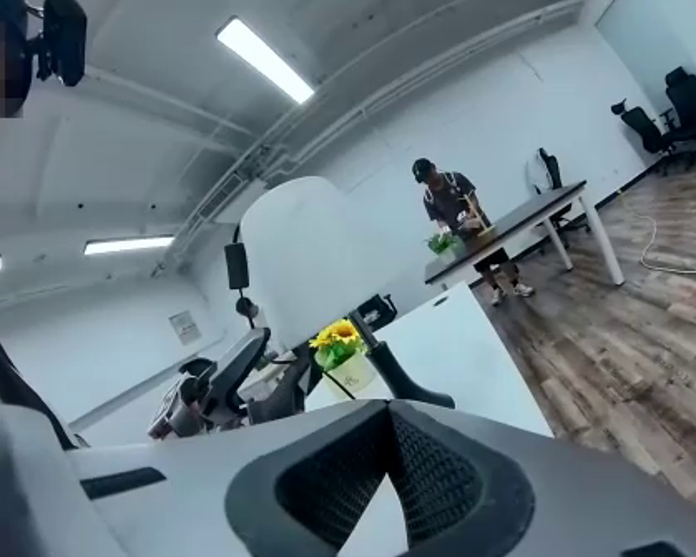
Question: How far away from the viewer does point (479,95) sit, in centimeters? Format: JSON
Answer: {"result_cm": 271}

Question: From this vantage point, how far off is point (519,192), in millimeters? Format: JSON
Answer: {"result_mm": 2780}

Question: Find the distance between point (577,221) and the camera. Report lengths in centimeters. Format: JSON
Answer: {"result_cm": 235}

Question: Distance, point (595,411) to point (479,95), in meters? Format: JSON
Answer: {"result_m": 3.79}

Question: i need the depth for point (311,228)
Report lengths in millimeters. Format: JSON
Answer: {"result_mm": 280}

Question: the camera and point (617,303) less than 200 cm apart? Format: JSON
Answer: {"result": true}

